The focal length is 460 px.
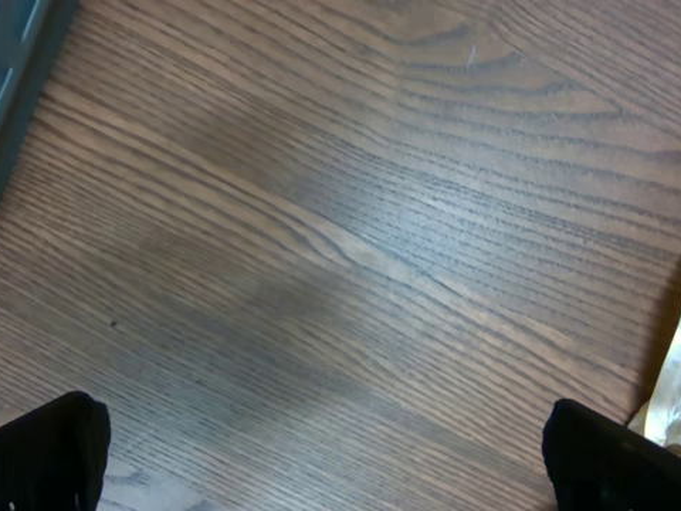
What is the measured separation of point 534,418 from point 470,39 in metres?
0.205

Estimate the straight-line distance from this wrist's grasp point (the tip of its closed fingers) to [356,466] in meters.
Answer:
0.173

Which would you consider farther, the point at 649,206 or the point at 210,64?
the point at 649,206

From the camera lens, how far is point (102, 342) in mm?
232

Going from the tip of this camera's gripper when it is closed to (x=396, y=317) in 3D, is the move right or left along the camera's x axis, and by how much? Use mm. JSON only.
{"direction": "right", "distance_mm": 34}

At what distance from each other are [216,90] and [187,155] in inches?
1.41

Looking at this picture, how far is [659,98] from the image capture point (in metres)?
0.250

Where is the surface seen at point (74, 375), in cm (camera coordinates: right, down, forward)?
(-13.8, 6.2, 23.2)

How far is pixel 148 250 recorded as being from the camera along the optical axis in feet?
0.760

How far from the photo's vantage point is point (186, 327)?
0.236 meters

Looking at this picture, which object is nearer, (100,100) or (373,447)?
(100,100)

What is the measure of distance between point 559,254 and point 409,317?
8.7 centimetres

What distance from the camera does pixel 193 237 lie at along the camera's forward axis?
0.765 feet

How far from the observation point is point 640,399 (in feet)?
0.850

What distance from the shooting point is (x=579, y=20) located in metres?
0.244

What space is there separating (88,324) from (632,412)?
29.7 cm

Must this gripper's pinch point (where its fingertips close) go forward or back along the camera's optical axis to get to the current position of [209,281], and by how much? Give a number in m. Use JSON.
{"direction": "forward", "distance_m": 0.140}

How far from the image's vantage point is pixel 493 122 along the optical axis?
243mm

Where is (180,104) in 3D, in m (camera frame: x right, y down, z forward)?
(-0.081, -0.076, 0.229)

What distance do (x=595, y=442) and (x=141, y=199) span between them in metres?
0.217

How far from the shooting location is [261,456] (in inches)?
9.57

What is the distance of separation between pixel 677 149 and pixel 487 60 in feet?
0.375

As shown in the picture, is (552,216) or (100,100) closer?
(100,100)

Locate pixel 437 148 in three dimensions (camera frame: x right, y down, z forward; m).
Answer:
(0.050, -0.056, 0.241)

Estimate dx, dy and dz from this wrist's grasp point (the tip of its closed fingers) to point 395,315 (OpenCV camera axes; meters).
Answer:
(0.033, -0.002, 0.150)
